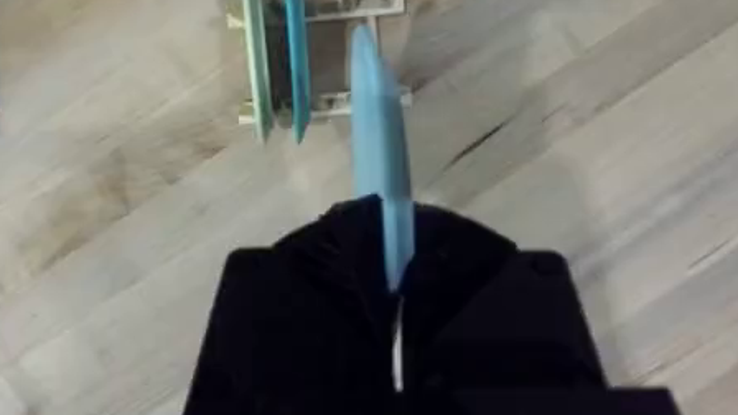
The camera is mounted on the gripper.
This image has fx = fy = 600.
Comparing how far the cream plate @ (254, 50) and the rack @ (335, 9) are from the camera, the nearer is the cream plate.
The depth at the spot at (635, 89) is 44 cm.
From where the picture was taken, the spot at (102, 140) is about 46 cm away.
Looking through the camera, the spot at (60, 73) is about 45 cm away.
In this image, the depth of the spot at (50, 25) is roughly 44 cm.
A straight line from the rack @ (335, 9) to the cream plate @ (254, 50) would be 12 cm long.
A string stretched from the spot at (50, 25) to the spot at (60, 73) would measure 4 cm.
The distance from the camera to the spot at (493, 173) is 45 cm.
